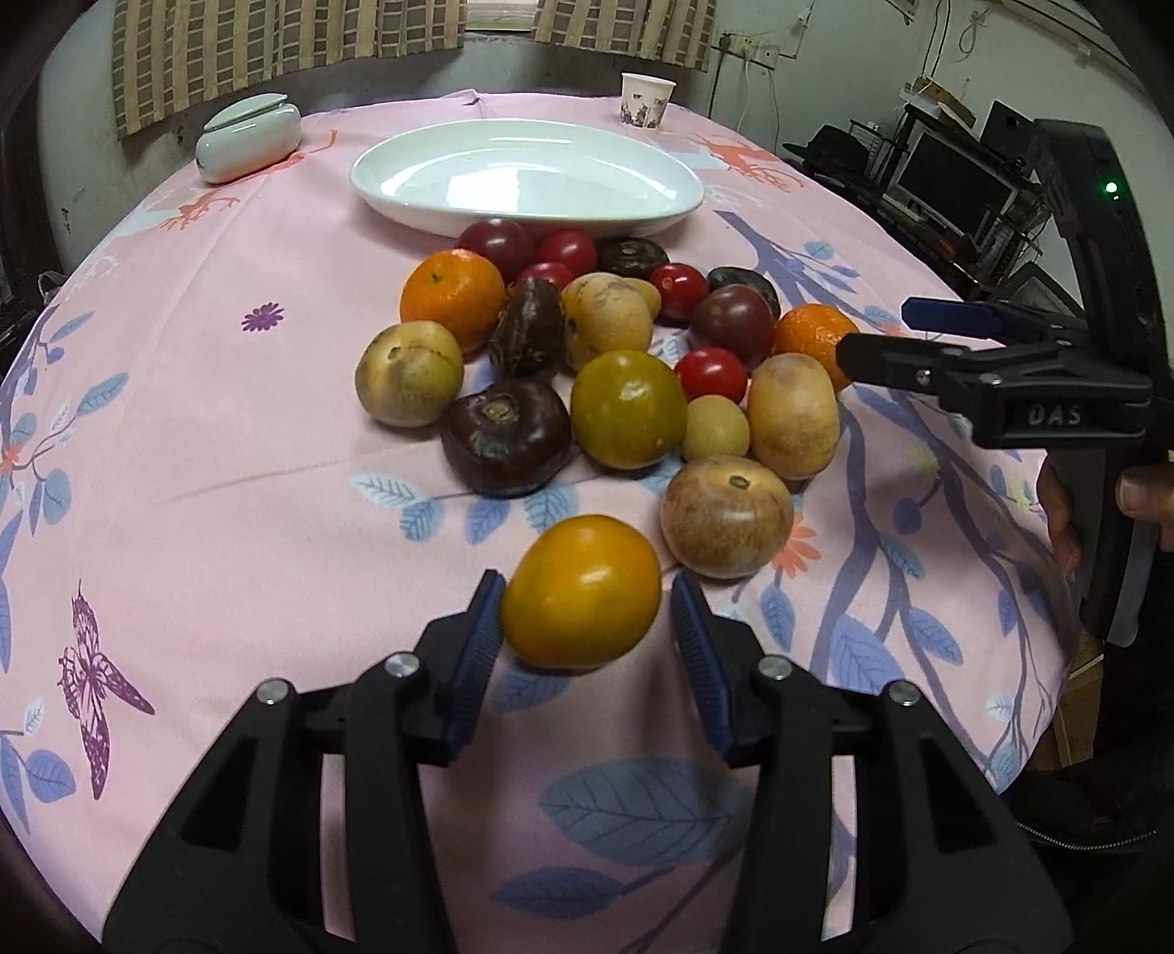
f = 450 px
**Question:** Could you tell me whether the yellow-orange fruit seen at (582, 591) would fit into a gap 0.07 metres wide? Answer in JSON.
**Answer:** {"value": true}

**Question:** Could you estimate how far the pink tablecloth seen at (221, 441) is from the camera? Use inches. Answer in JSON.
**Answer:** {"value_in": 5.3}

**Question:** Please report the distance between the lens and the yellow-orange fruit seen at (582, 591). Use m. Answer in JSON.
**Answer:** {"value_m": 0.097}

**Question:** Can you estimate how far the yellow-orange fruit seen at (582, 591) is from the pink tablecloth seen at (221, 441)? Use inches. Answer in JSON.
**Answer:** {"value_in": 6.0}

